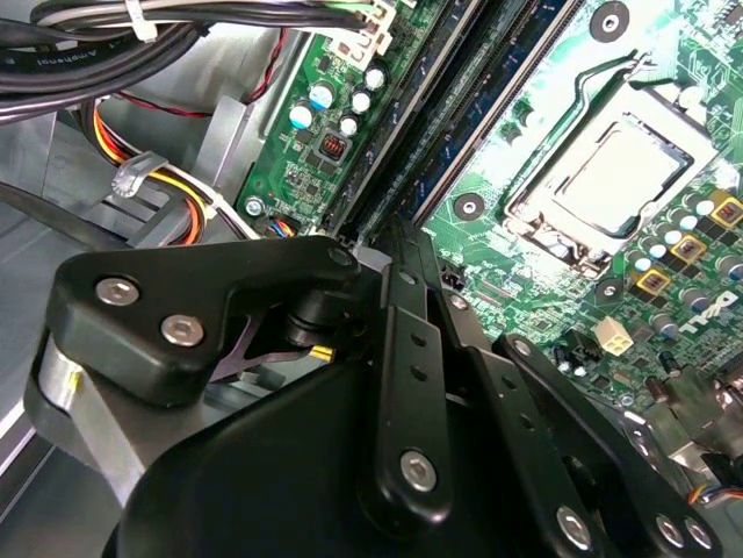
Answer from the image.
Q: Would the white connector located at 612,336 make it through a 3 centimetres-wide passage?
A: yep
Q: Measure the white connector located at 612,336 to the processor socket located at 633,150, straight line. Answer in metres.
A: approximately 0.081 metres
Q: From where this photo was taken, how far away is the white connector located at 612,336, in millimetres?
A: approximately 200 millimetres
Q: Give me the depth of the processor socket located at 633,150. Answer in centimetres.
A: approximately 16.2 centimetres
